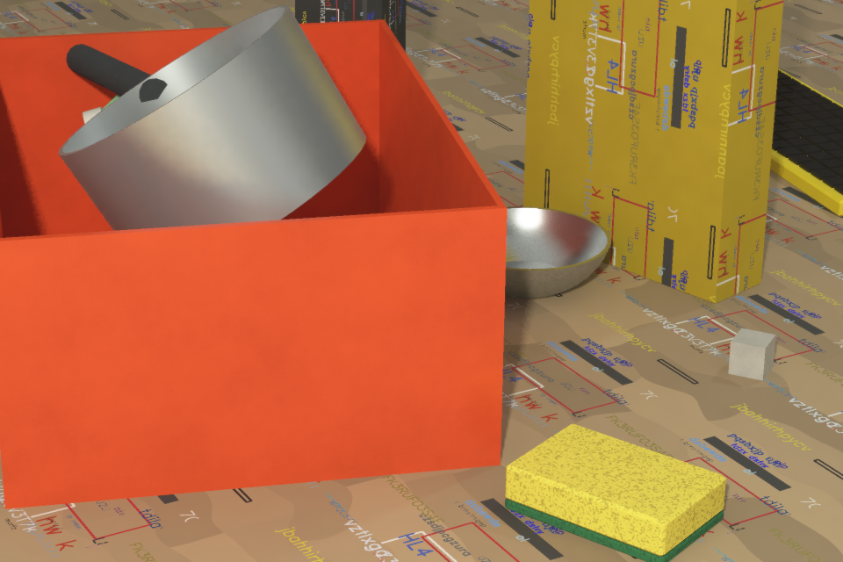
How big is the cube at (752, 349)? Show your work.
Actual size ≈ 3.2 cm
Edge pixels: (747, 376), (756, 331)
Size in pixels = √((756 - 747)² + (376 - 331)²) = 46 px
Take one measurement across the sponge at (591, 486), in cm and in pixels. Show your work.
Actual size ≈ 12.1 cm
Edge pixels: (515, 460), (712, 527)
Size in pixels = √((712 - 515)² + (527 - 460)²) = 208 px
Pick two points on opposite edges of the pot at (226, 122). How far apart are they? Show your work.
Actual size ≈ 17.7 cm
Edge pixels: (60, 155), (343, 100)
Size in pixels = √((343 - 60)² + (155 - 100)²) = 288 px
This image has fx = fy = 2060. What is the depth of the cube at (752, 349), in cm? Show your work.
Distance = focal length · actual size / size in pixels = 2060 · 3.2 / 46 = 143.3 cm
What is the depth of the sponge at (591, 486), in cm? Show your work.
Distance = focal length · actual size / size in pixels = 2060 · 12.1 / 208 = 119.8 cm
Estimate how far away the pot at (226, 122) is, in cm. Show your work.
Distance = focal length · actual size / size in pixels = 2060 · 17.7 / 288 = 126.6 cm
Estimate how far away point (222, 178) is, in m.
1.214
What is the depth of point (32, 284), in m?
1.162
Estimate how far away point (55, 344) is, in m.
1.179
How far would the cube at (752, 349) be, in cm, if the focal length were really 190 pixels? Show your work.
Distance = focal length · actual size / size in pixels = 190 · 3.2 / 46 = 13.2 cm
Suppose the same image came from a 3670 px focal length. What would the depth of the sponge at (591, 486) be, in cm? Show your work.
Distance = focal length · actual size / size in pixels = 3670 · 12.1 / 208 = 213.5 cm
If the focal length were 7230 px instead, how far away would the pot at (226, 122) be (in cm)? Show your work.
Distance = focal length · actual size / size in pixels = 7230 · 17.7 / 288 = 444.3 cm
